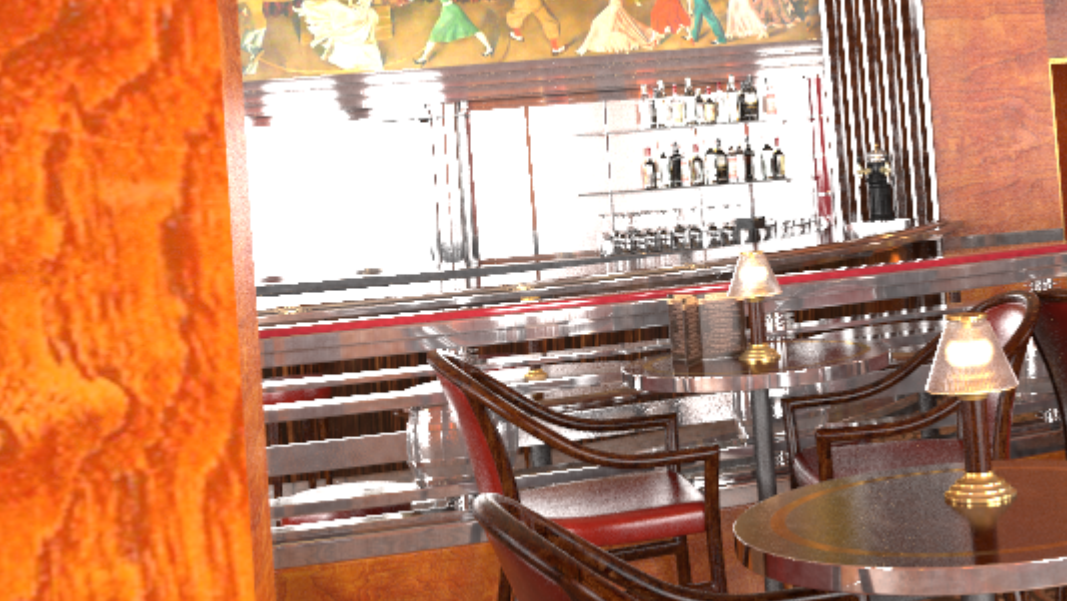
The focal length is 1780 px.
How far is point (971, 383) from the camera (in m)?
2.40
